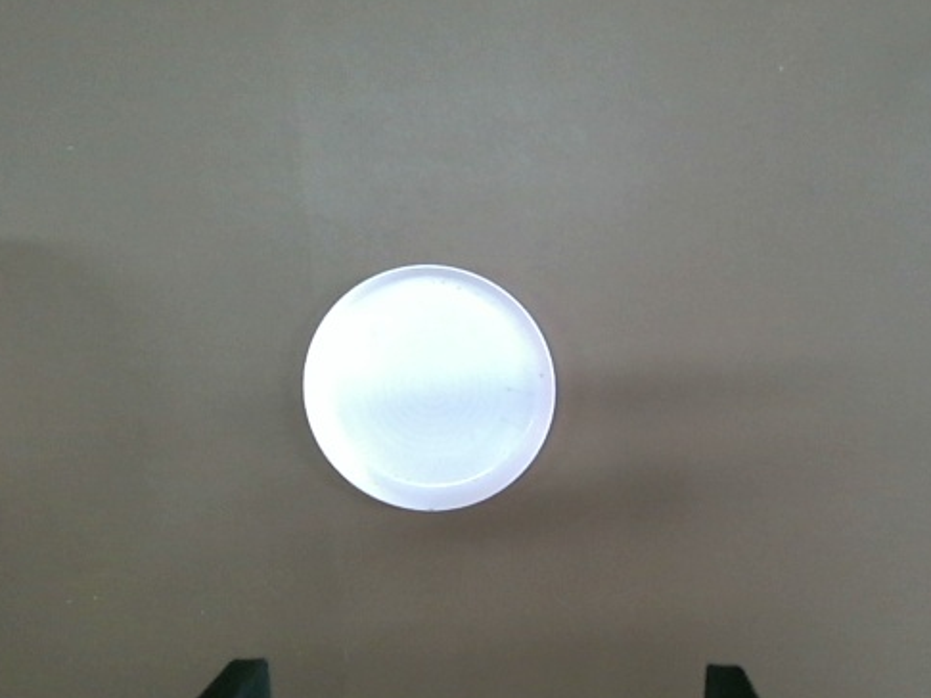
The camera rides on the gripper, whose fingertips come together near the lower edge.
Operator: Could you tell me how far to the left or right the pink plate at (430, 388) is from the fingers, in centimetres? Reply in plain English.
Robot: The horizontal offset in the image from the tool tip to the pink plate at (430, 388) is 7.1 cm left.
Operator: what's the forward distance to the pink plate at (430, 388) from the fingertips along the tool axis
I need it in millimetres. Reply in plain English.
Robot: Measured along the approach axis, the fingertips are short of the pink plate at (430, 388) by 408 mm.
